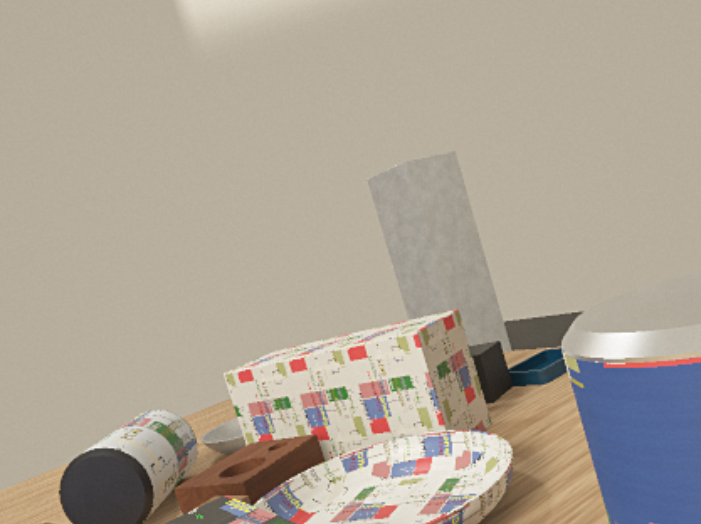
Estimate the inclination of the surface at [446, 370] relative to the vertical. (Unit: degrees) 0
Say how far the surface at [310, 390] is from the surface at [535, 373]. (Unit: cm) 19.0
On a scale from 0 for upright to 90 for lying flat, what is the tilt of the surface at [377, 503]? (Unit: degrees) 90
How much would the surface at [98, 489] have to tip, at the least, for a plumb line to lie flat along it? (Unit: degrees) 0
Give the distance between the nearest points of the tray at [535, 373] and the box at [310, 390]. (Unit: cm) 8.6
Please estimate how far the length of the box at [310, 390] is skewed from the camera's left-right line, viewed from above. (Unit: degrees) 34
